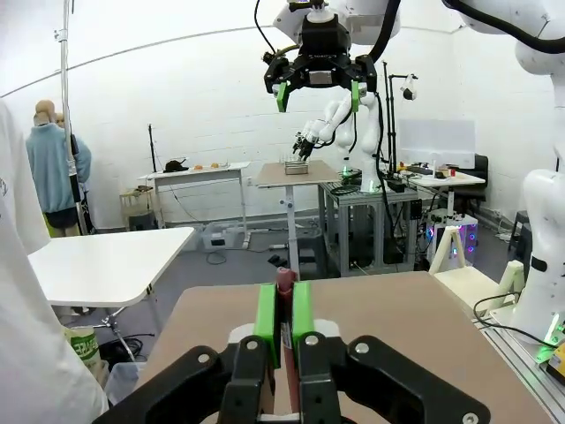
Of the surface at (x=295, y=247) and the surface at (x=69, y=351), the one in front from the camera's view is the surface at (x=69, y=351).
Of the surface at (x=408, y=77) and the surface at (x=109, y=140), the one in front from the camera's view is the surface at (x=408, y=77).
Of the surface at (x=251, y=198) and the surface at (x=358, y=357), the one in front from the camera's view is the surface at (x=358, y=357).
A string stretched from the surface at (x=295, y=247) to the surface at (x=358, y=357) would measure 2.27 metres.
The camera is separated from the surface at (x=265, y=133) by 4.07 metres.
